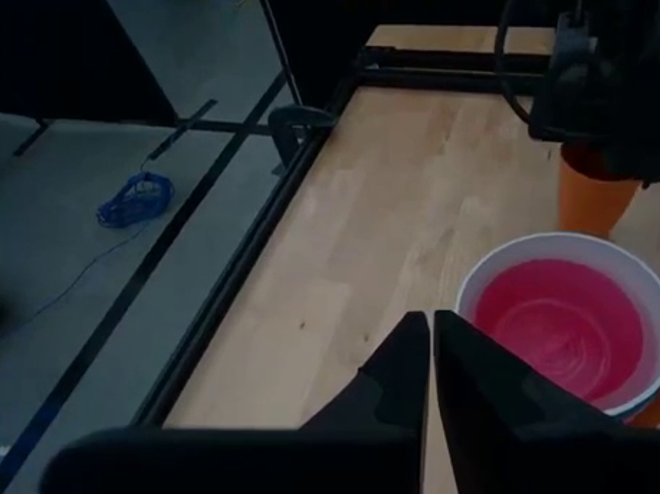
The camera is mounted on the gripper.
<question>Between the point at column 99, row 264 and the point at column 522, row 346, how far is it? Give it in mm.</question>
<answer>~1810 mm</answer>
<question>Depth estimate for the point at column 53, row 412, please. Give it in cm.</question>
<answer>Its depth is about 148.9 cm.</answer>
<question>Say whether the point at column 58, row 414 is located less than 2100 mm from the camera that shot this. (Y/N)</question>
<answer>Y</answer>
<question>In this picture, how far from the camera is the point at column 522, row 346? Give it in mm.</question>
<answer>377 mm.</answer>
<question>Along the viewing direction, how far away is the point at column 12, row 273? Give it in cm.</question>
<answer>It's 195.0 cm away.</answer>
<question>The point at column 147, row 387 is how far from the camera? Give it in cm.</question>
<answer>About 146.9 cm from the camera.</answer>
